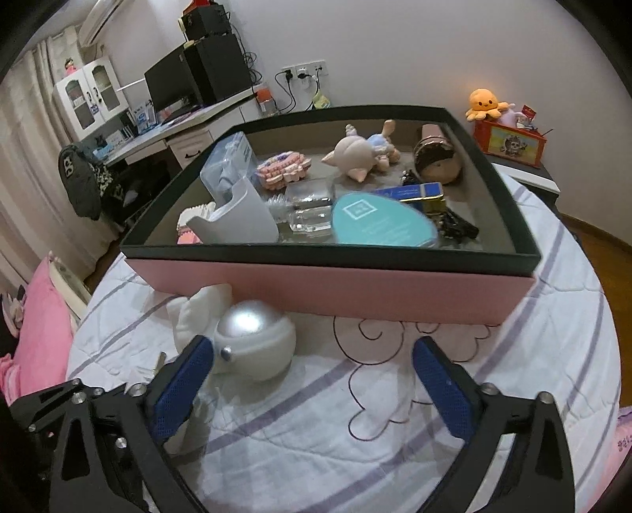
Depth to the spot at (363, 345), please.
(A) 0.084 m (B) 0.130 m (C) 0.054 m (D) 0.203 m
B

Find the distance between the spot at (166, 85) and the camera.
(A) 0.643 m (B) 1.576 m (C) 1.006 m (D) 2.467 m
C

Give me the depth of the spot at (376, 384).
(A) 0.114 m (B) 0.210 m (C) 0.062 m
A

I'm trying to figure out if the spot at (300, 161) or the spot at (388, 296) is closer to the camera. Which?
(A) the spot at (300, 161) (B) the spot at (388, 296)
B

Which is farther out, the spot at (162, 119) or the spot at (502, 240)?
(A) the spot at (162, 119) (B) the spot at (502, 240)
A

